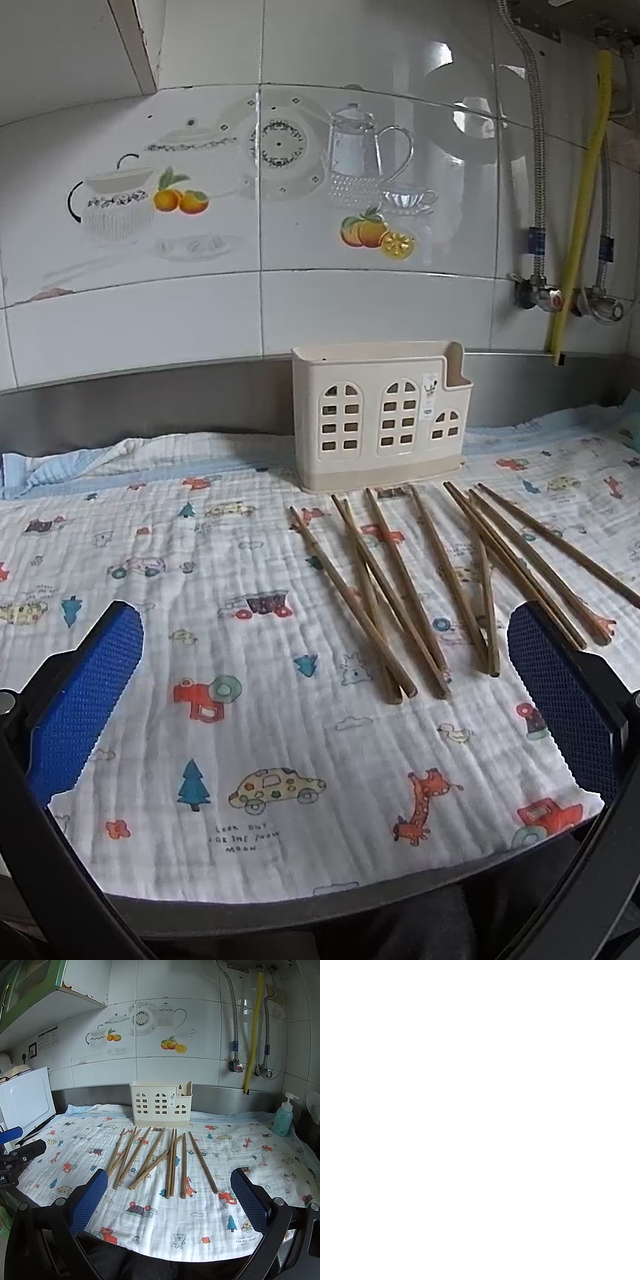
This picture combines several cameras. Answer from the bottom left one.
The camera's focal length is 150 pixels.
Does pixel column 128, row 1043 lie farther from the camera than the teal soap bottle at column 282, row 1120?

yes

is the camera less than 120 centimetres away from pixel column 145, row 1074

yes

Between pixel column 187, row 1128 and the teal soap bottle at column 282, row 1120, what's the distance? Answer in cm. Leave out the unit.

35.3

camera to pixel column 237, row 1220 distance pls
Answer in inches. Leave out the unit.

7.5

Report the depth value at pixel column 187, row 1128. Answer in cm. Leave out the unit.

49.2

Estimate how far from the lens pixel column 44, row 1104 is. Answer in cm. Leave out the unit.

54.7

